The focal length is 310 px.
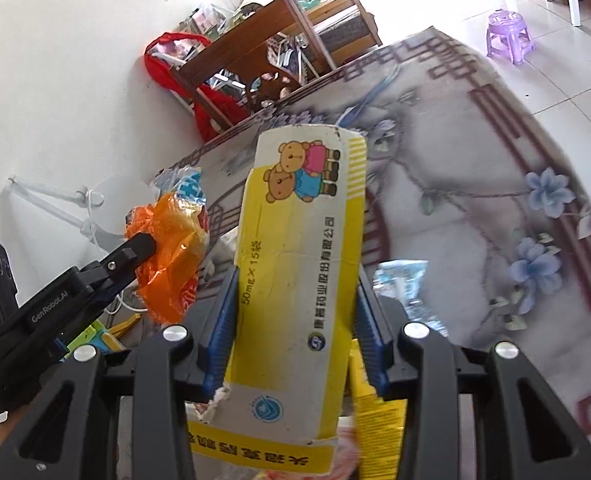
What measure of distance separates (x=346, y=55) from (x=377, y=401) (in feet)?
6.978

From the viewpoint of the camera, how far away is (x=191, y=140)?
3.718 feet

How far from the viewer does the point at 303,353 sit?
10.2cm

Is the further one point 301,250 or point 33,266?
point 33,266

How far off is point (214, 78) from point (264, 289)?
117.8 centimetres

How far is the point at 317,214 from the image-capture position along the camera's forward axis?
0.109 meters

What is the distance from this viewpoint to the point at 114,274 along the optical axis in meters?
0.175

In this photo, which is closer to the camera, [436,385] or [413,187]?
[436,385]

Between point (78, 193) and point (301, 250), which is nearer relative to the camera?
point (301, 250)

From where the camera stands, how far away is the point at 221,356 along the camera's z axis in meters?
0.089

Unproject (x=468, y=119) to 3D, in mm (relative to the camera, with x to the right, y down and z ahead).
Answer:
(240, -159, 360)

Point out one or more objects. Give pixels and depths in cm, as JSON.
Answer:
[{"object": "flattened yellow carton", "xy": [298, 272], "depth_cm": 10.7}, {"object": "worktop", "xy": [475, 200], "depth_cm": 30.6}]

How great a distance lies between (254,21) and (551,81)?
57.61 inches

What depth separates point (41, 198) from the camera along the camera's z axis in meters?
0.539

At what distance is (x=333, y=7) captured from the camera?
1547mm

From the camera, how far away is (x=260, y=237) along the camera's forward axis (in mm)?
112

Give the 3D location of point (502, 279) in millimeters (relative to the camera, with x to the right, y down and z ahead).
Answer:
(197, 45, 252)

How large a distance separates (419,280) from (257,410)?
249 millimetres
